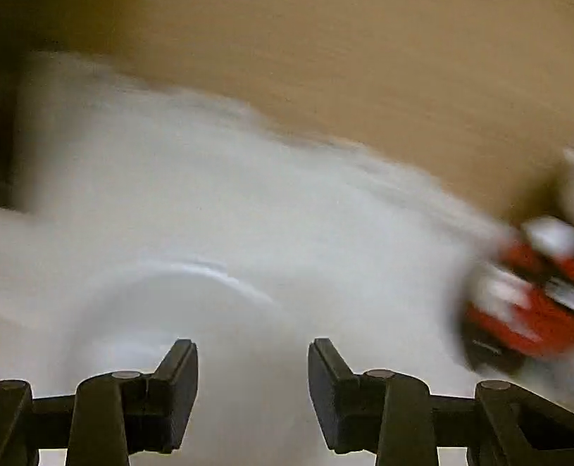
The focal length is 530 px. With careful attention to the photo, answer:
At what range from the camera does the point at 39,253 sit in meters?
0.313

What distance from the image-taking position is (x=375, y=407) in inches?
4.14

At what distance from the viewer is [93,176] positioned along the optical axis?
1.079ft

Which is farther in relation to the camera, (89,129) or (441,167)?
(441,167)

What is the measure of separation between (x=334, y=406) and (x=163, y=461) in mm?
221

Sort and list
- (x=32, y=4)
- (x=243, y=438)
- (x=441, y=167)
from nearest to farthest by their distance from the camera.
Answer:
1. (x=32, y=4)
2. (x=243, y=438)
3. (x=441, y=167)

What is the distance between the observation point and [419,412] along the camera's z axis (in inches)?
3.45

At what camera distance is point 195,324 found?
1.153 feet

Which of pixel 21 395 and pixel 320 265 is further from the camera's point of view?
pixel 320 265

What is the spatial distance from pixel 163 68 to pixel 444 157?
0.781ft

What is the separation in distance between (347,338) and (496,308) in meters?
0.118

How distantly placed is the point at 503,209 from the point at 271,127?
231mm

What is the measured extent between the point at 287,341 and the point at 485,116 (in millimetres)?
238

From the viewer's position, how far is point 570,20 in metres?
0.337

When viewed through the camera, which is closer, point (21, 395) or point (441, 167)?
point (21, 395)

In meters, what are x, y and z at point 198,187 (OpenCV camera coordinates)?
(-0.061, -0.031, 0.360)

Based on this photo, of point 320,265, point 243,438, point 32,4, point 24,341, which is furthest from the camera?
point 320,265

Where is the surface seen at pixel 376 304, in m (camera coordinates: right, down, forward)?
(0.072, 0.057, 0.415)

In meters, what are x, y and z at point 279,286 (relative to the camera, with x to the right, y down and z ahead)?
(-0.005, 0.038, 0.379)

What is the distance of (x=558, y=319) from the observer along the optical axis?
0.368 meters

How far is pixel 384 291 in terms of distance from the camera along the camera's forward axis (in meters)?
0.420

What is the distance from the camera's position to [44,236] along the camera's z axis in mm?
316

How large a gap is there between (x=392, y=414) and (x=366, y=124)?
342 millimetres
